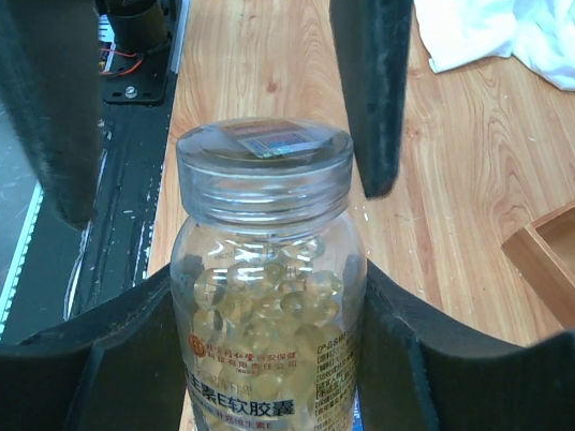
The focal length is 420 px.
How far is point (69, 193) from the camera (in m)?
0.094
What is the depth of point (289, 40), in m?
0.539
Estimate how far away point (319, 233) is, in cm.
8.7
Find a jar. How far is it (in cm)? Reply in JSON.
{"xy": [268, 264], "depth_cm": 8.5}
